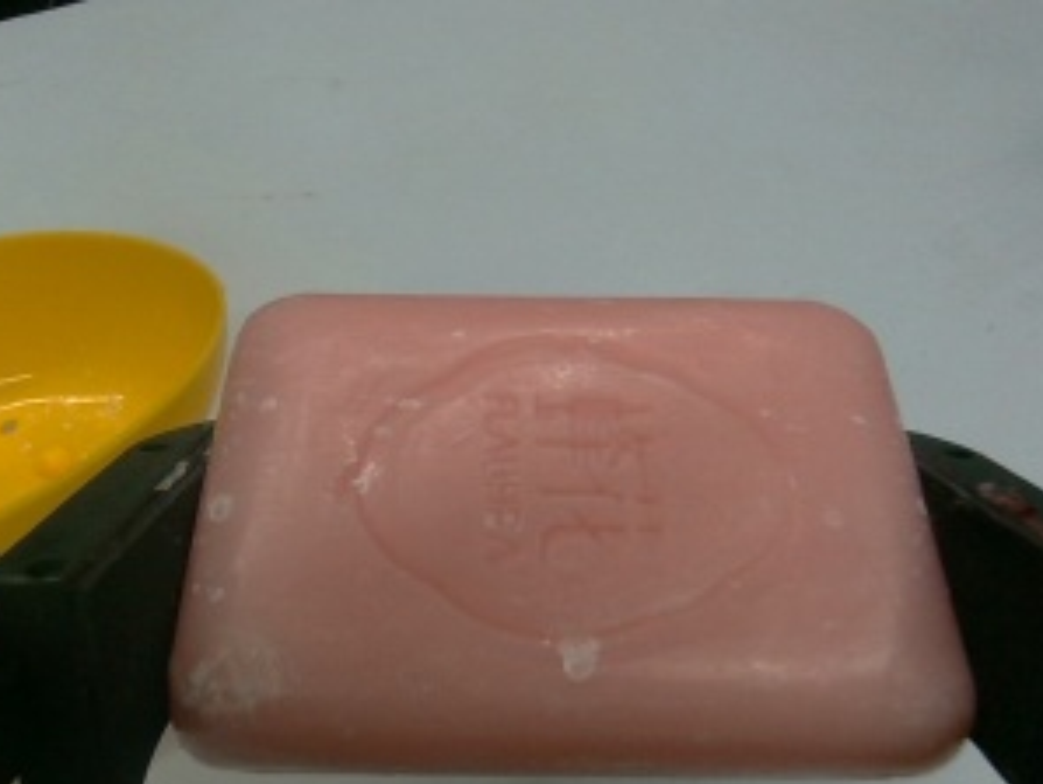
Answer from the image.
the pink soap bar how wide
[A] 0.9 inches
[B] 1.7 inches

[B] 1.7 inches

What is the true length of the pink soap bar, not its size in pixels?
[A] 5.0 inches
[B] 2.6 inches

[B] 2.6 inches

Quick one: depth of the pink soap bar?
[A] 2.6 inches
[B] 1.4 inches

[A] 2.6 inches

